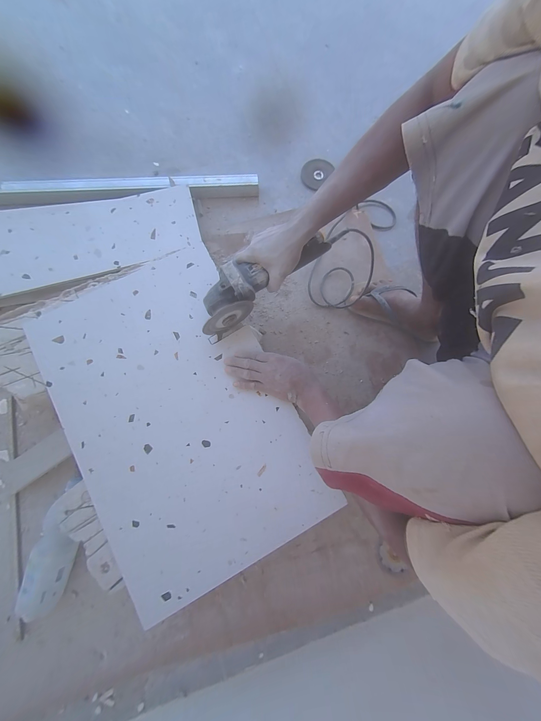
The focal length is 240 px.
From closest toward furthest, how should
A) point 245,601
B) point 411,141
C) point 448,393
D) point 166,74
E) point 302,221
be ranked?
point 448,393, point 411,141, point 302,221, point 245,601, point 166,74

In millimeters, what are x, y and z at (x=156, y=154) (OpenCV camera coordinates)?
(-322, -585, 668)

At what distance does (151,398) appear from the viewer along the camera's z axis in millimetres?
448

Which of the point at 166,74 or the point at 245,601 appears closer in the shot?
the point at 245,601

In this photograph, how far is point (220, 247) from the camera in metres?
0.620

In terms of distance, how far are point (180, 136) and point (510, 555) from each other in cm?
101.3

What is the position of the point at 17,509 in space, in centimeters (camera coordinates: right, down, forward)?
(-53.5, 31.6, 49.9)

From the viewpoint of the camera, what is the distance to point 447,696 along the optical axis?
36.4 cm

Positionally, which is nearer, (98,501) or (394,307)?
(98,501)

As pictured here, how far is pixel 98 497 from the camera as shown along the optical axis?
422 millimetres

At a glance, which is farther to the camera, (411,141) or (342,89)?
(342,89)

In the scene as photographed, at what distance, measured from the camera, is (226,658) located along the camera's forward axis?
1.594 feet

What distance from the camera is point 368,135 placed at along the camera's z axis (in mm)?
323

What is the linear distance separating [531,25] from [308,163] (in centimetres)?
58.9

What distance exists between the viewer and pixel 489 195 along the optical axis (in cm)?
22.2

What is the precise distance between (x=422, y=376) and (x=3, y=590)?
2.873 feet

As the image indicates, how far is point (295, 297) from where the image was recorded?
0.603 metres

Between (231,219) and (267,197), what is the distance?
121 millimetres

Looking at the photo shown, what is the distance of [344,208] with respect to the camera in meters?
0.373

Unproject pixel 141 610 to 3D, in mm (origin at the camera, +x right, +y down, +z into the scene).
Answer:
(-215, 417, 392)

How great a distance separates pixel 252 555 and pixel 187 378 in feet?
1.076

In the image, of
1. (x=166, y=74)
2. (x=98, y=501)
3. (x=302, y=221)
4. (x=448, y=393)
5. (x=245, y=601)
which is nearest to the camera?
(x=448, y=393)

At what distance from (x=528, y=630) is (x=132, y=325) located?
0.581 m
